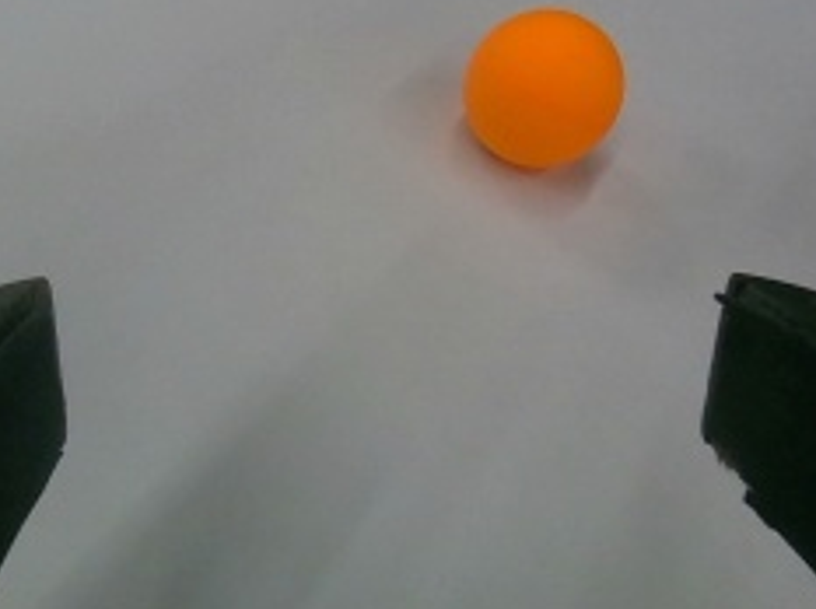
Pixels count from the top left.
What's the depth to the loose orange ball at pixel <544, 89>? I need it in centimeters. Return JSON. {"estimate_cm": 18.1}
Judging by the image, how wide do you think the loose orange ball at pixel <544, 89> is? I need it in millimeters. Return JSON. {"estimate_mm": 38}
